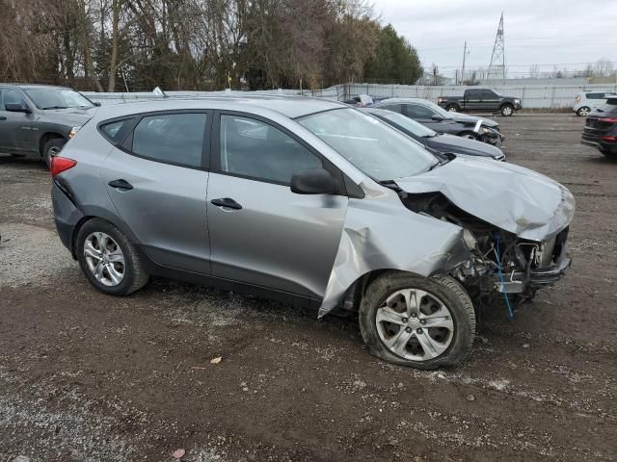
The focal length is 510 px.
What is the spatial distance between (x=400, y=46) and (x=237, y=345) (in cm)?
5983

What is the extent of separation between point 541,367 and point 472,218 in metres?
1.08

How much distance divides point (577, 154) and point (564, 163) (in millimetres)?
1984

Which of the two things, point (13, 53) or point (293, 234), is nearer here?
point (293, 234)

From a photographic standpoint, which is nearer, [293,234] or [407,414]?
[407,414]

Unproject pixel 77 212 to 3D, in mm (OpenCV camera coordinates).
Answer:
(-2021, -165, 4430)

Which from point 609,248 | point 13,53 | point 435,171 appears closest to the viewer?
point 435,171

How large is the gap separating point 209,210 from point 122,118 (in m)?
1.31

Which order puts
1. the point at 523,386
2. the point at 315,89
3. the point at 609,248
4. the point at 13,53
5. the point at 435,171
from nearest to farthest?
the point at 523,386 < the point at 435,171 < the point at 609,248 < the point at 13,53 < the point at 315,89

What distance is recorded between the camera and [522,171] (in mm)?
4125

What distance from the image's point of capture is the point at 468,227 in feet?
11.3

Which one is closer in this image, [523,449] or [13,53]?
[523,449]

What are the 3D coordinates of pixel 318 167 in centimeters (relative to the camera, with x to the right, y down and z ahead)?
(7, -42, 340)

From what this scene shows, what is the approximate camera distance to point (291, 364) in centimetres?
343

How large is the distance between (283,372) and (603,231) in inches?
202

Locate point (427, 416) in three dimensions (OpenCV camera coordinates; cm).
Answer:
(68, 106, 290)

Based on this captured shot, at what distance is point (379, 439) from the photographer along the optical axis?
2.72m

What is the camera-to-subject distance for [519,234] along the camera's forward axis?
3.20 metres

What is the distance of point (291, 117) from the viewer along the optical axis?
366 centimetres

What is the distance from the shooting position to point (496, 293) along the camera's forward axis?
10.8ft

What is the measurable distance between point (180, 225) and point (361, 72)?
150 ft

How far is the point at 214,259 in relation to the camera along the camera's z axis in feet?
12.7

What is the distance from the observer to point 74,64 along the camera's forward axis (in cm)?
2455
